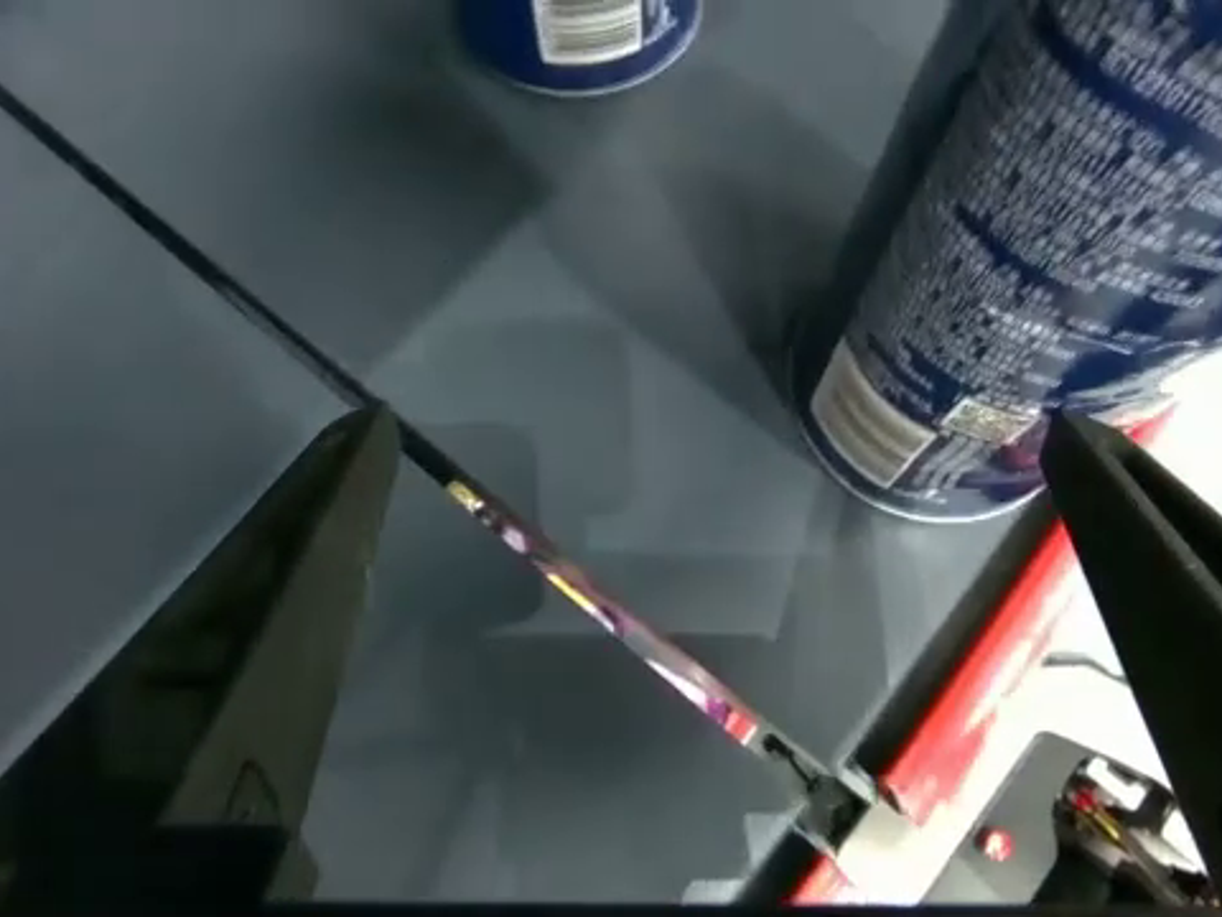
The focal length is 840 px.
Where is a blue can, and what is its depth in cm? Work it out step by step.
Location: (566, 47)
Opposite edges: (469, 48), (686, 48)
Size in pixels = 686 − 469 = 217 px
Real size ≈ 5.5 cm
Depth = focal length × real size / size in pixels = 840 × 5.5 / 217 = 21.3 cm
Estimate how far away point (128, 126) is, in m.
0.214
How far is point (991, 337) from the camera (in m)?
0.124
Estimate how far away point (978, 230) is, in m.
0.113
